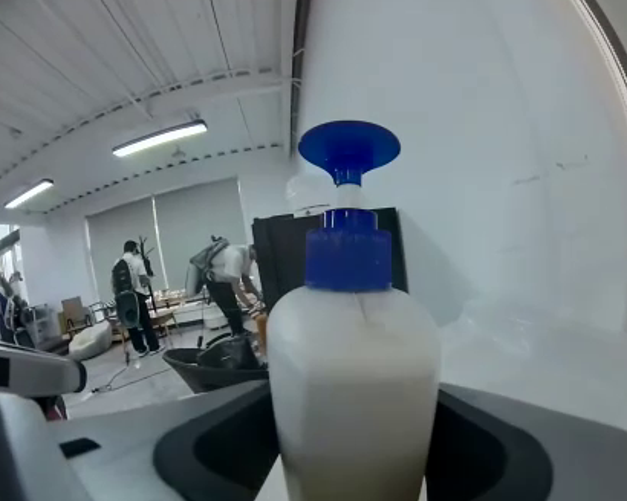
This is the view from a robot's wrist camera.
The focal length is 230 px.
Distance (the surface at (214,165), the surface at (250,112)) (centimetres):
133.8
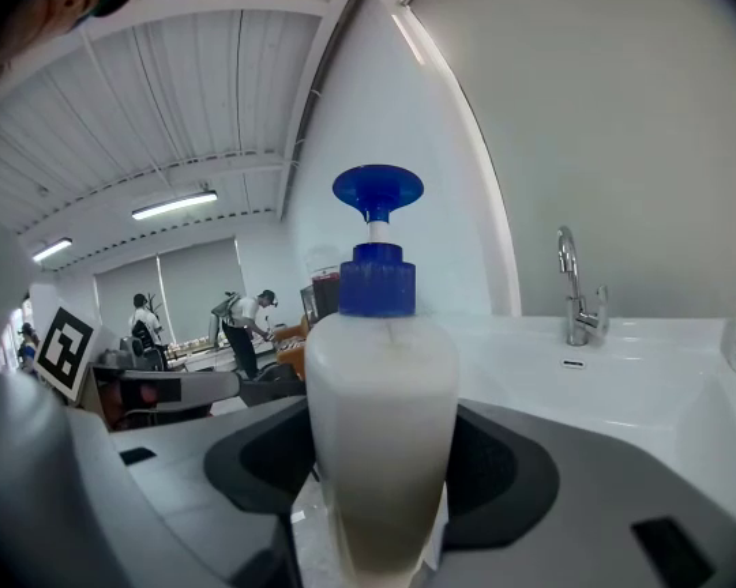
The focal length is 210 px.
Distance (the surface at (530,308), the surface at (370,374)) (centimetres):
80.2
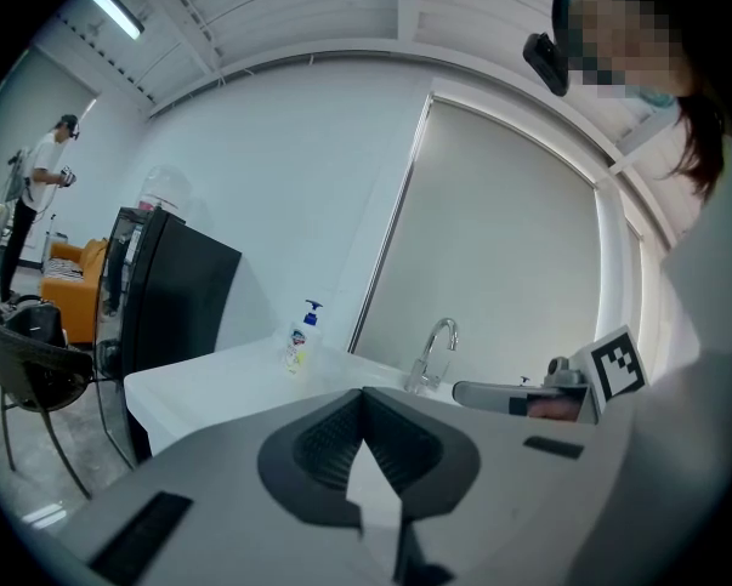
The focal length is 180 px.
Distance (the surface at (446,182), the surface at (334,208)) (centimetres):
63.6
